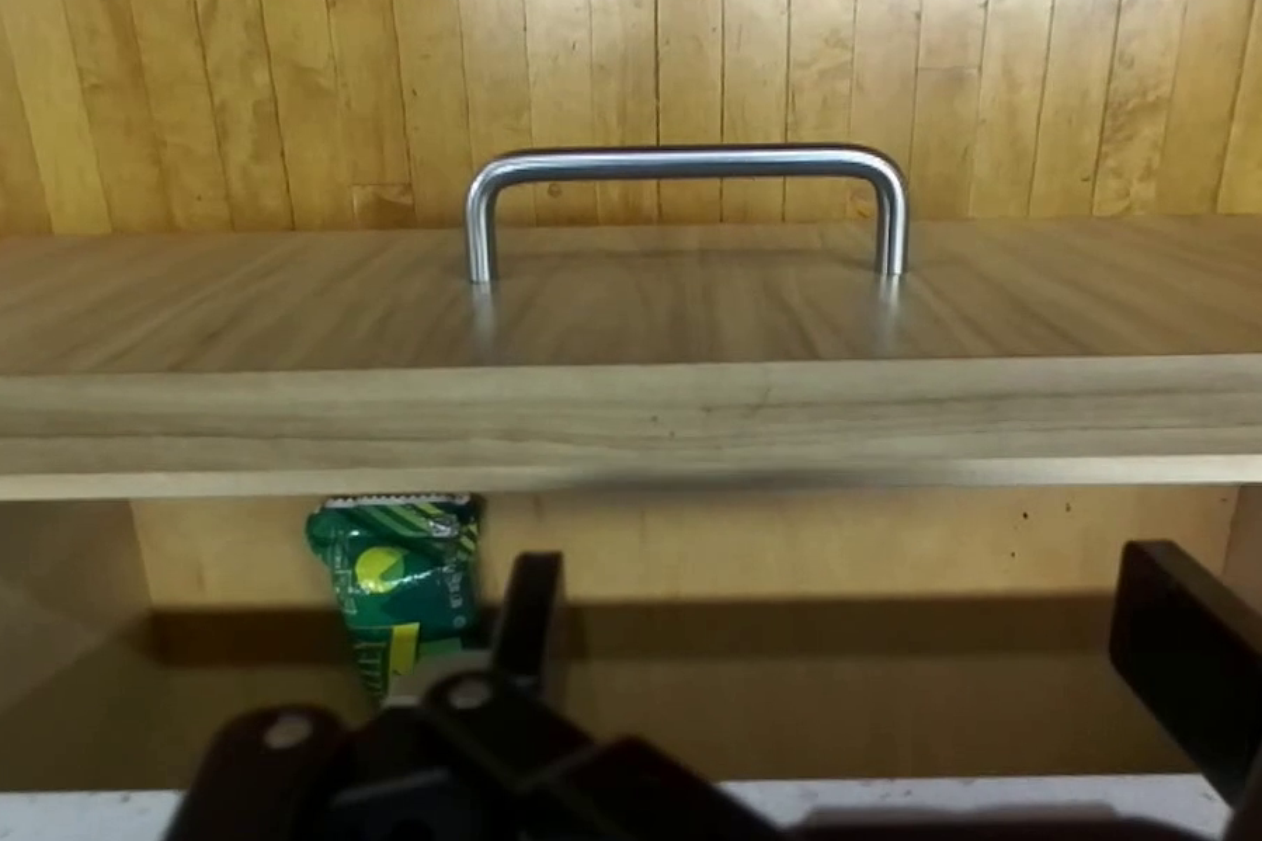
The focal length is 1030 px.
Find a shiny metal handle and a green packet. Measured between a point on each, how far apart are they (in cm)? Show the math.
Shiny metal handle: pixel (734, 159), depth ~ 26.8 cm
Green packet: pixel (392, 542), depth ~ 30.1 cm
Offset across the image ~ 14.1 cm
Depth offset = 30.1 - 26.8 = 3.3 cm
Total distance = sqrt(offset across the image**2 + depth offset**2) = sqrt(14.1**2 + 3.3**2) = 14.5 cm
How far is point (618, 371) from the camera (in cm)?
19.3
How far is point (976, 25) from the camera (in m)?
0.907
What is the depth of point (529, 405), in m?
0.195
